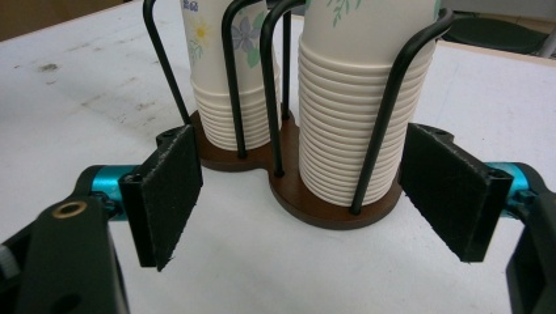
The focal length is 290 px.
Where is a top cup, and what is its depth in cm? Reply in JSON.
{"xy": [358, 30], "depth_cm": 12.4}
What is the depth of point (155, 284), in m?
0.18
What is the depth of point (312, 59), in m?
0.14
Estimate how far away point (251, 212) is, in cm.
21.2
